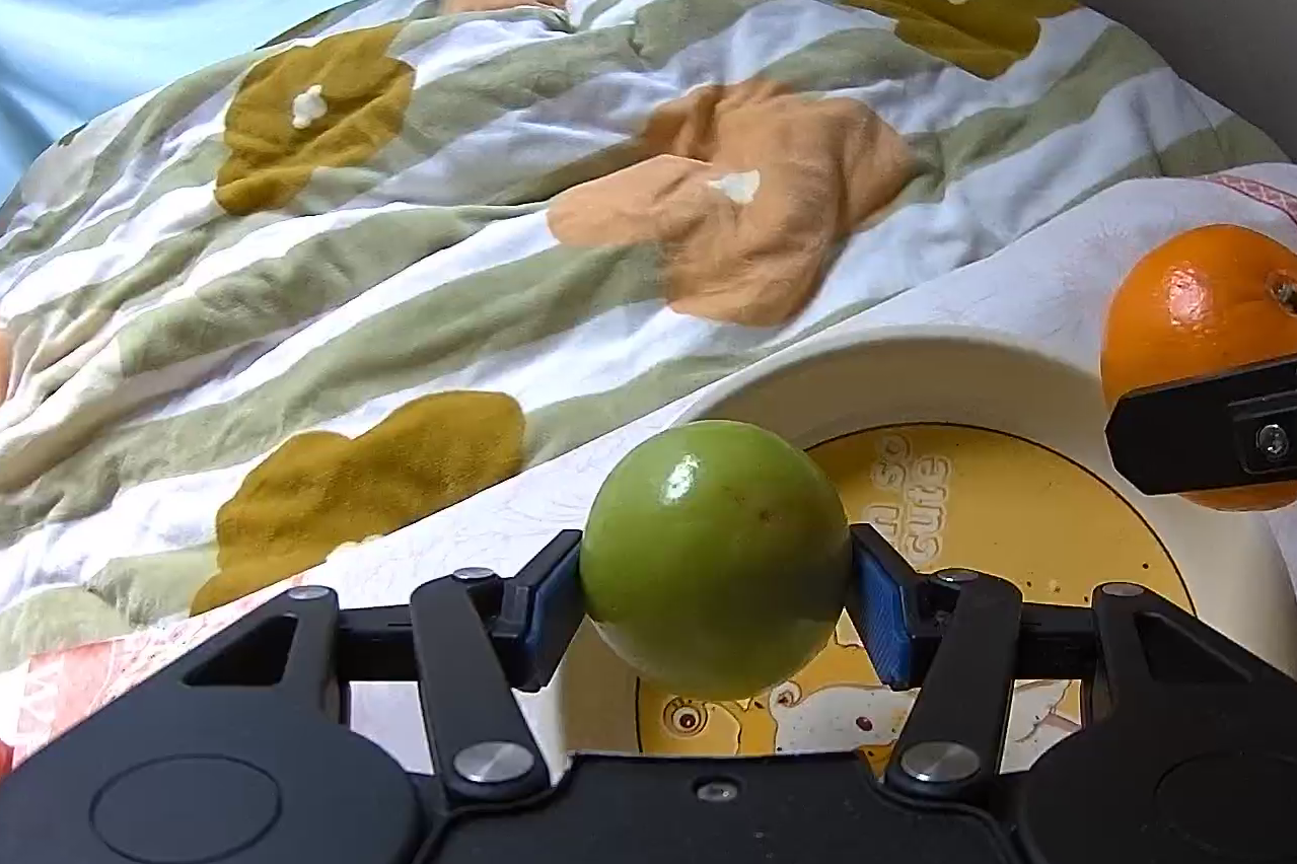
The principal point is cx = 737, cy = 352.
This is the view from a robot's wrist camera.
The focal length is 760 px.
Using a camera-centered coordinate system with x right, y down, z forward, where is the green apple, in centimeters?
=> (0.0, 2.6, 11.6)
